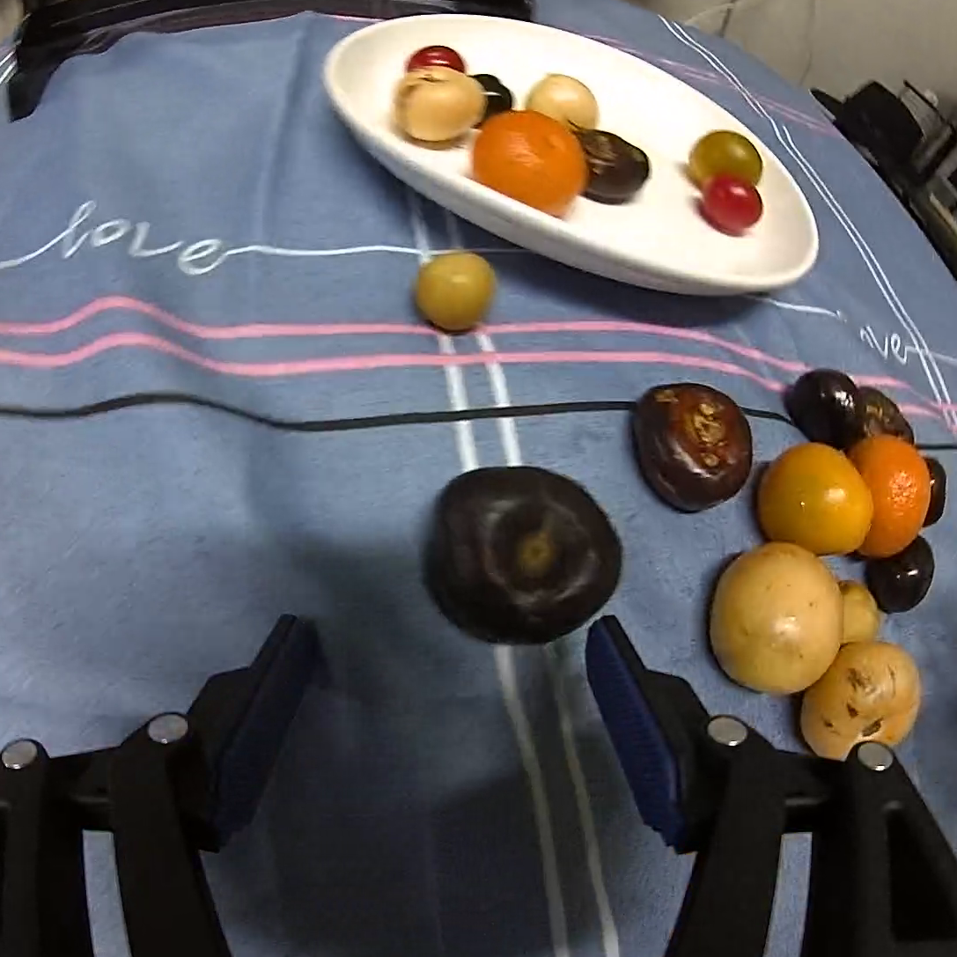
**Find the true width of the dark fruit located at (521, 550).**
Somewhere near 4.9 centimetres.

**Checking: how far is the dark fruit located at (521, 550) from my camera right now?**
That's 12.4 centimetres.

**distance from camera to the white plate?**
Looks like 20.8 centimetres.

